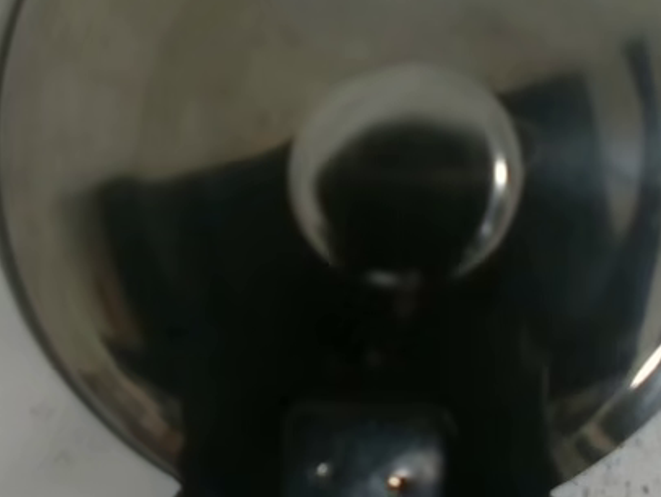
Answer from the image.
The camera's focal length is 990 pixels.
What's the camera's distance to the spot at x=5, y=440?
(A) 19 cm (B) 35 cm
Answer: A
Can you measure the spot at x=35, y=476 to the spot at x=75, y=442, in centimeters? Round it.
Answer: 1 cm
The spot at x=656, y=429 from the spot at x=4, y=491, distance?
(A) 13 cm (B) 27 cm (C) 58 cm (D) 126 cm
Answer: A
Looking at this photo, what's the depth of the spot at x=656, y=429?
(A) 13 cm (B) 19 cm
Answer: B
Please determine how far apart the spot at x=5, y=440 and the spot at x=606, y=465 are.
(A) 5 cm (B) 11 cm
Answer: B
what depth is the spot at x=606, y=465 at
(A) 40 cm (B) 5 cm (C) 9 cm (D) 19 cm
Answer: D
